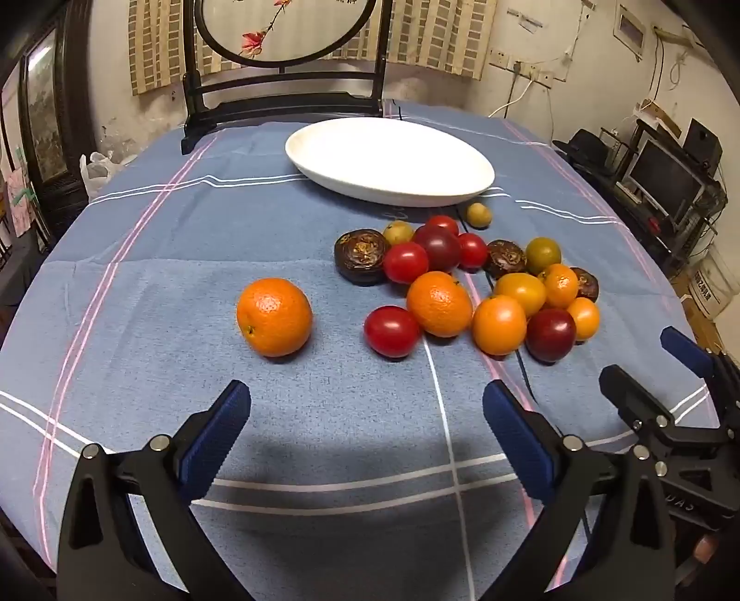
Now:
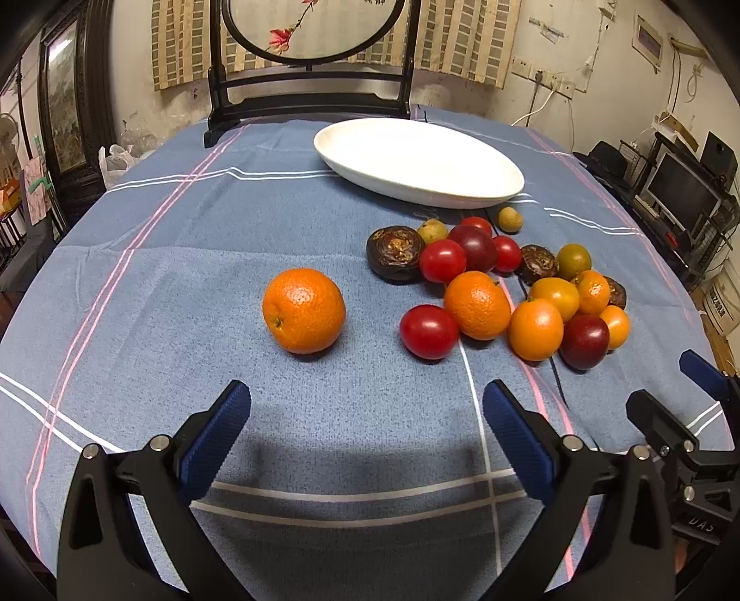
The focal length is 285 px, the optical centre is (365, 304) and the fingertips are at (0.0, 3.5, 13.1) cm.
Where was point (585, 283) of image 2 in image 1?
[552, 277]
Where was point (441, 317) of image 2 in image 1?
[402, 317]
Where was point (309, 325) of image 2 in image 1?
[277, 331]
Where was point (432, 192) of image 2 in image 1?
[400, 193]
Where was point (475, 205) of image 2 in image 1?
[445, 202]
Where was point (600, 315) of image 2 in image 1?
[567, 308]
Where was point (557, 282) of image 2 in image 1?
[522, 277]
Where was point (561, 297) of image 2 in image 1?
[525, 292]
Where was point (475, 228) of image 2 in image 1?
[440, 227]
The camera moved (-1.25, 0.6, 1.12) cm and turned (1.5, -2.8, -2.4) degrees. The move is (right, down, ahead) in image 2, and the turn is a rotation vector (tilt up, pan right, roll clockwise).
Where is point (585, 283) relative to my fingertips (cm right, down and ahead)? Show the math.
In image 1: (552, 277)
Lens distortion: too large to triangulate
Estimated depth ≈ 17.1 cm
Right of the camera ≈ 16.9 cm
Down from the camera ≈ -1.6 cm
Offset = (right, down, depth) − fingertips = (16.9, -1.6, 17.1) − (0.0, 3.5, 13.1) = (16.9, -5.1, 4.0) cm
Would closing now pinch that exact spot? no
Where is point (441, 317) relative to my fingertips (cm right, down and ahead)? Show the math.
In image 1: (402, 317)
Lens distortion: too large to triangulate
Estimated depth ≈ 15.0 cm
Right of the camera = (x − centre x) × depth / focal length = (441 − 365) × 15.0 / 285 = 4.0 cm
Down from the camera = (y − centre y) × depth / focal length = (317 − 304) × 15.0 / 285 = 0.7 cm
Offset = (right, down, depth) − fingertips = (4.0, 0.7, 15.0) − (0.0, 3.5, 13.1) = (4.0, -2.8, 1.9) cm
Would closing now pinch that exact spot? no
